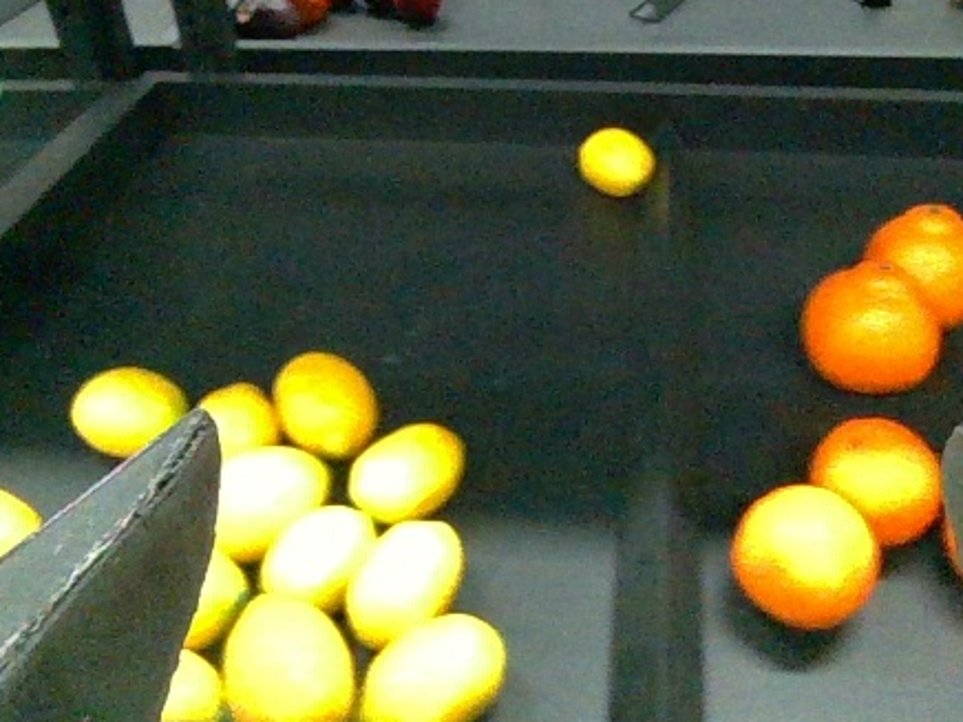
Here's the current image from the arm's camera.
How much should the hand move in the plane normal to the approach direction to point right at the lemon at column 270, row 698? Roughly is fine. It's 12 cm left and 33 cm down.
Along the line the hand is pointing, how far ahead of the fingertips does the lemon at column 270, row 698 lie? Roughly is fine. Approx. 18 cm.
